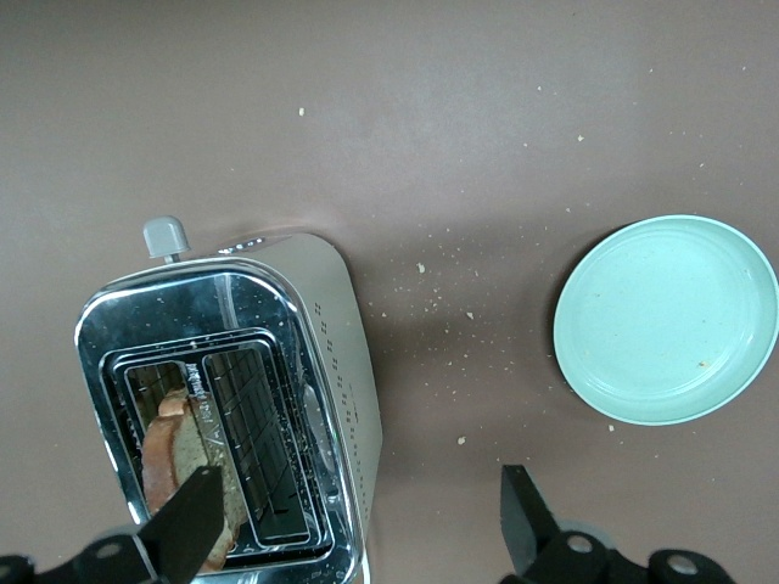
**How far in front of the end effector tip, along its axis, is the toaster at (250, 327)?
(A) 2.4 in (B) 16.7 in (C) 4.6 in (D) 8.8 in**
C

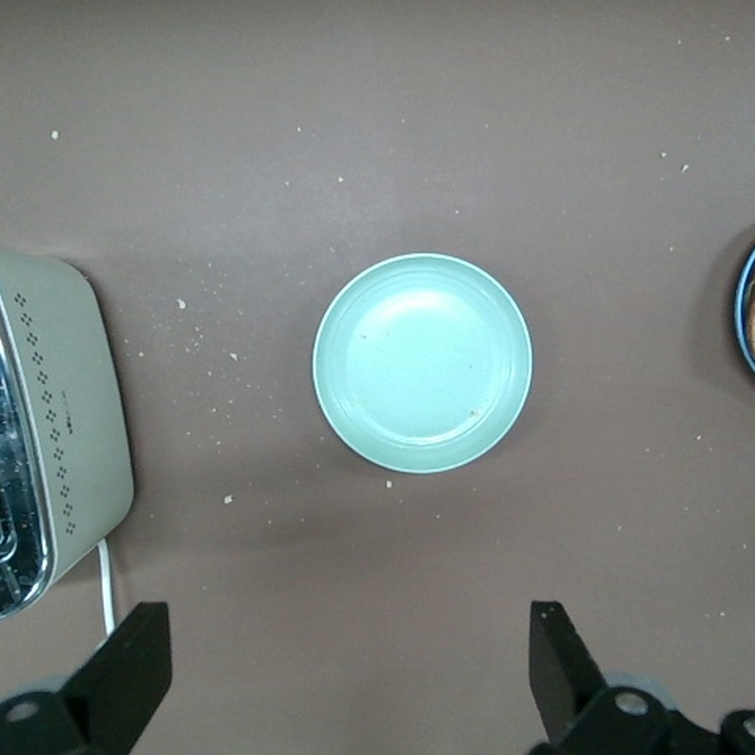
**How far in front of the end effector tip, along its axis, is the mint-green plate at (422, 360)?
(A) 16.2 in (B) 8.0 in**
A

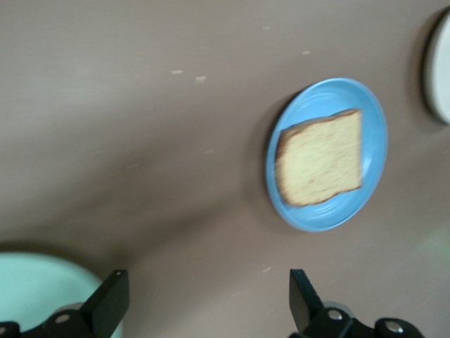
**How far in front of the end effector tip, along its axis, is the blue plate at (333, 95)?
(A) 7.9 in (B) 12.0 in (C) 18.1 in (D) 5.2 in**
A

